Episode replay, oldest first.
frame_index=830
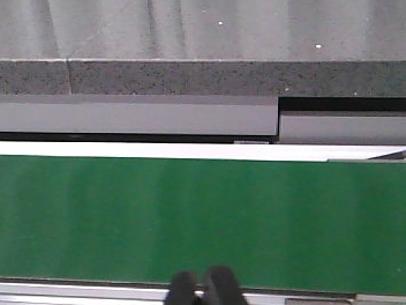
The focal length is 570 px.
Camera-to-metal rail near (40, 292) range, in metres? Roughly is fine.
0.31 meters

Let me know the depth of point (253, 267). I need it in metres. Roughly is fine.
0.31 meters

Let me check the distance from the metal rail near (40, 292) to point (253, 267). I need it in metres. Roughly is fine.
0.12 meters

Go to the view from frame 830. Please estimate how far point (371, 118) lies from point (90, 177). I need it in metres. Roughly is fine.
0.33 meters

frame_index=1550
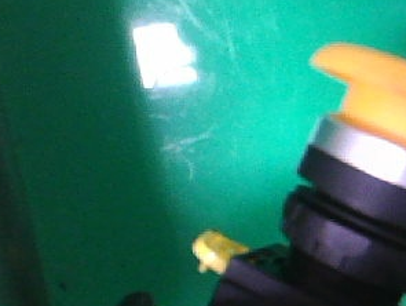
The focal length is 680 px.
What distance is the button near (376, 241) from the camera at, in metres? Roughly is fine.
0.10 meters

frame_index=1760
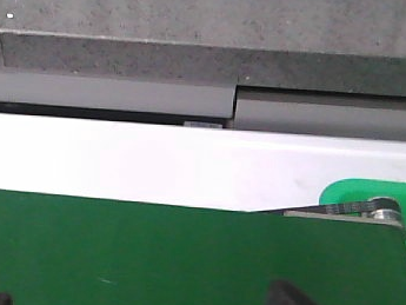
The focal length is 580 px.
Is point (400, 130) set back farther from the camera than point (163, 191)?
yep

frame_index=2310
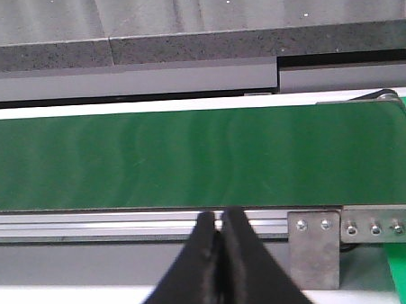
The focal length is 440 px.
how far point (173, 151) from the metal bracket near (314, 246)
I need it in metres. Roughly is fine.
0.14 meters

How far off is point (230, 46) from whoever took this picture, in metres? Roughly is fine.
0.57 meters

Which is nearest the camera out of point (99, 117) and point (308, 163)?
point (308, 163)

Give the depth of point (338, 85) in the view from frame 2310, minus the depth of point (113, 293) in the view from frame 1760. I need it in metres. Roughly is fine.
0.26 meters

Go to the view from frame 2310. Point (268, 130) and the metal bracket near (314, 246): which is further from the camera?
point (268, 130)

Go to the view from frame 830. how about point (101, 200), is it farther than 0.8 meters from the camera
nope

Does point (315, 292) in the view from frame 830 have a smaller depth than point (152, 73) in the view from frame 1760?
yep

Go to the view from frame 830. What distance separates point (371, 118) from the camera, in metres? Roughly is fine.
0.61 meters

